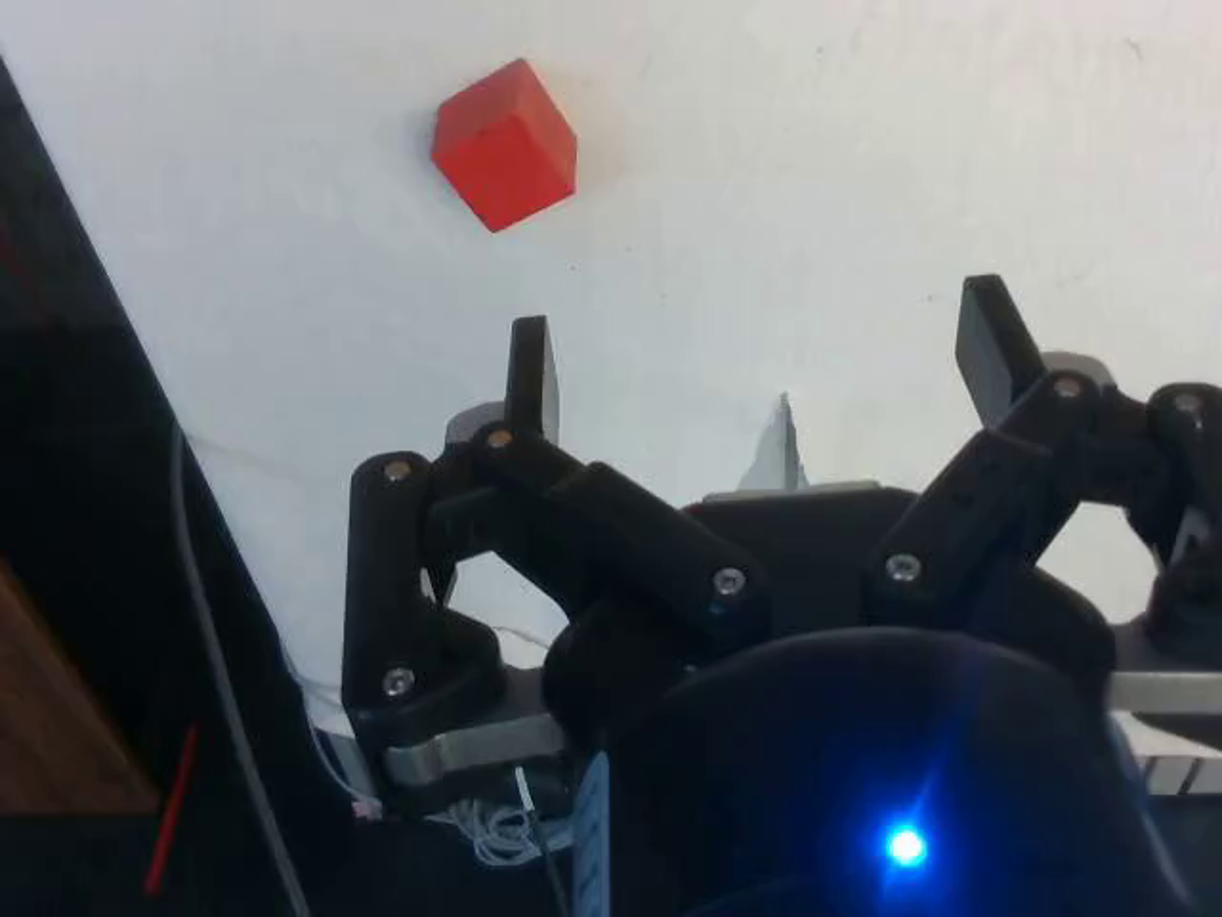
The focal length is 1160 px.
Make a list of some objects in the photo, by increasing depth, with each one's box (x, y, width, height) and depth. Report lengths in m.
- red cube: [432, 59, 145, 172]; 0.529 m
- white cable: [428, 800, 145, 67]; 1.056 m

